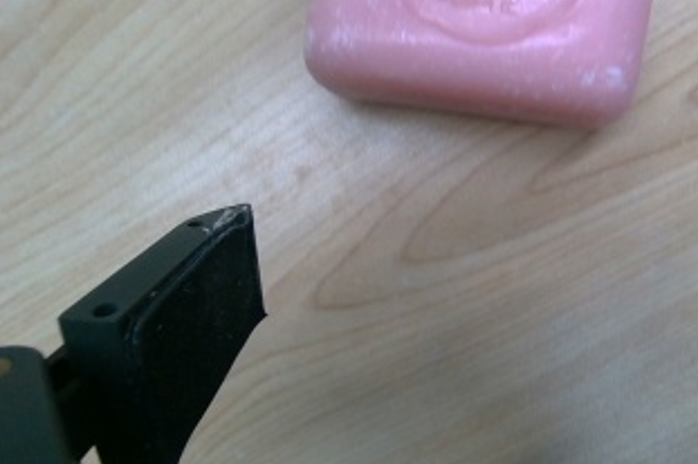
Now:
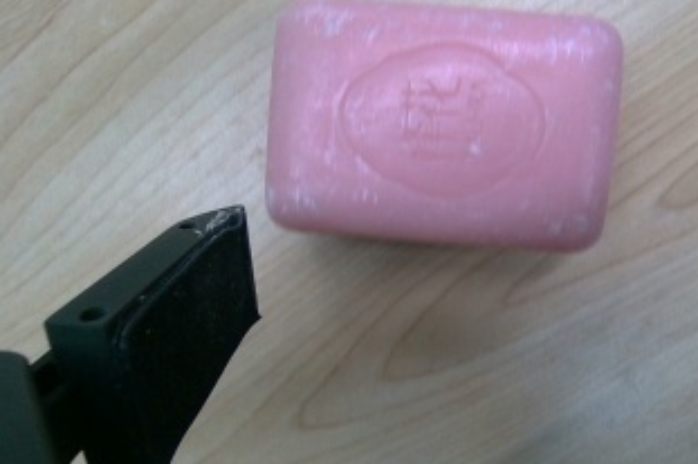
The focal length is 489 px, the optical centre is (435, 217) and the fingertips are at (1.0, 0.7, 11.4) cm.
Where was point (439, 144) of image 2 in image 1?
out of view
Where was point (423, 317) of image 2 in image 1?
[446, 200]
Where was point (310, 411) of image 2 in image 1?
[327, 290]
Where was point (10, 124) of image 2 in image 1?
out of view
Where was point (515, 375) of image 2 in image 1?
[534, 265]
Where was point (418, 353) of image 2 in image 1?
[439, 236]
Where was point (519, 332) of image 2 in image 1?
[541, 221]
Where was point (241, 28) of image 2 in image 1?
out of view
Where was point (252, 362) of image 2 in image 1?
[272, 236]
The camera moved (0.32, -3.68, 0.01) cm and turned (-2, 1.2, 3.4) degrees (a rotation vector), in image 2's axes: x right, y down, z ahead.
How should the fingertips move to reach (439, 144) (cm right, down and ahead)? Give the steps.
In image 1: out of view, so can't triangulate
Estimated depth: about 10.1 cm
Right of the camera = (x - centre x) * depth / focal length = (439 - 435) * 10.1 / 489 = 0.1 cm
Down from the camera = (y - centre y) * depth / focal length = (144 - 217) * 10.1 / 489 = -1.5 cm
From the fingertips = (right, down, depth) - fingertips = (0.1, -1.5, 10.1) - (1.0, 0.7, 11.4) = (-0.9, -2.2, -1.3) cm
Between the fingers? no
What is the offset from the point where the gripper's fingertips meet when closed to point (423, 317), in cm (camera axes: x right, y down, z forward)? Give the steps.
In image 1: (446, 200)
Lens distortion: small
With the camera's turn undone = (446, 200) rotated by (2, -1.2, -3.4) degrees = (434, 183)
Disparity in y = 183 - 317 = -134 px
Pixels from centre = 183 - 217 = -34 px
Depth = (focal length * move down - pixels from centre * move ahead) / disparity = (489 * (-3.68) - (-34) * 0.01) / (-134) = (-1799.52 - (-0.34)) / (-134) = -1799.18 / (-134) = 13.4 cm
Right of the camera = (x - centre x) * depth / focal length = (423 - 435) * 13.4 / 489 = -0.3 cm
Down from the camera = (y - centre y) * depth / focal length = (317 - 217) * 13.4 / 489 = 2.7 cm
From the fingertips = (right, down, depth) - fingertips = (-0.3, 2.7, 13.4) - (1.0, 0.7, 11.4) = (-1.3, 2.0, 2.0) cm
Between the fingers? no
